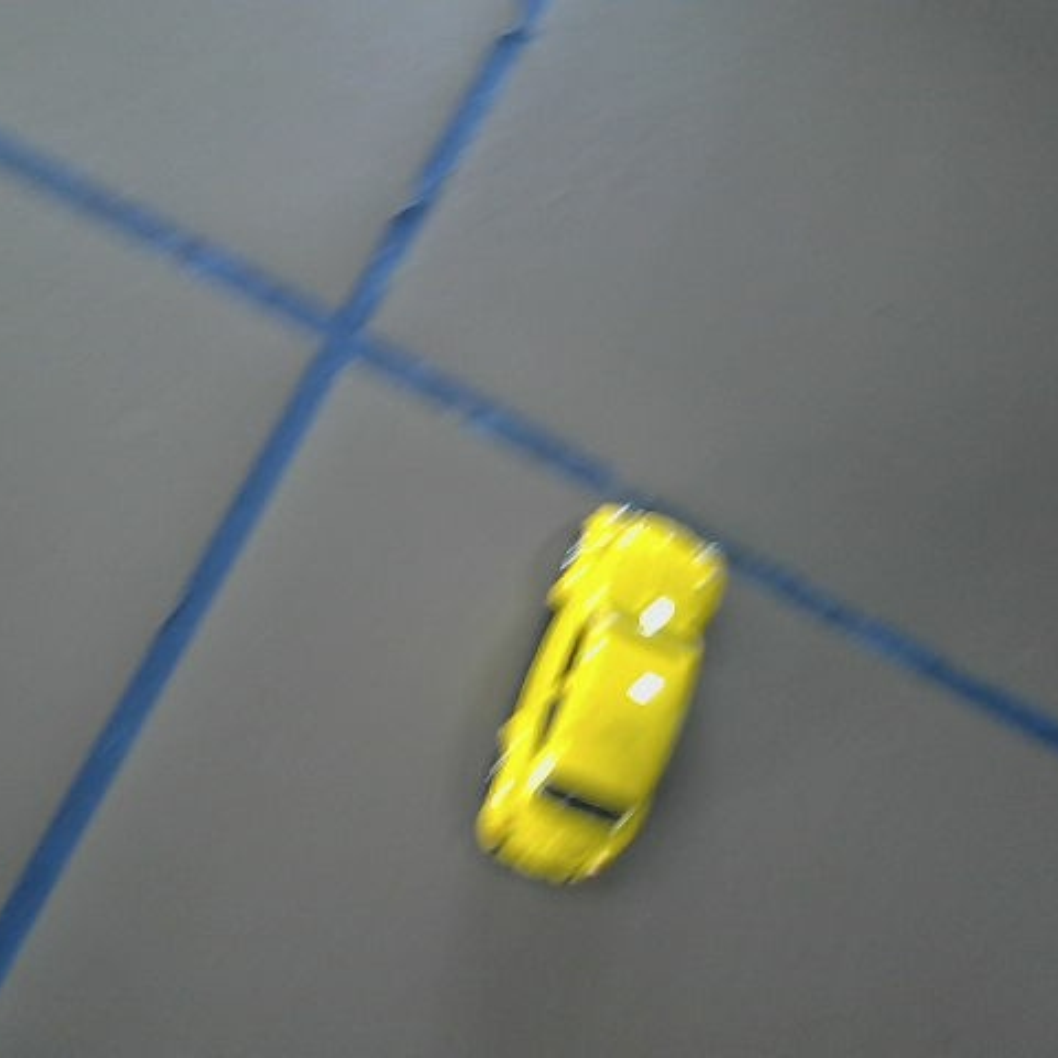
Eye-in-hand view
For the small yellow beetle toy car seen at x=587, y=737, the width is 4.8 centimeters.
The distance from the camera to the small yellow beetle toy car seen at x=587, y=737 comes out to 29.0 centimeters.
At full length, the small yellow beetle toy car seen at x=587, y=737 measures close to 11.5 centimeters.
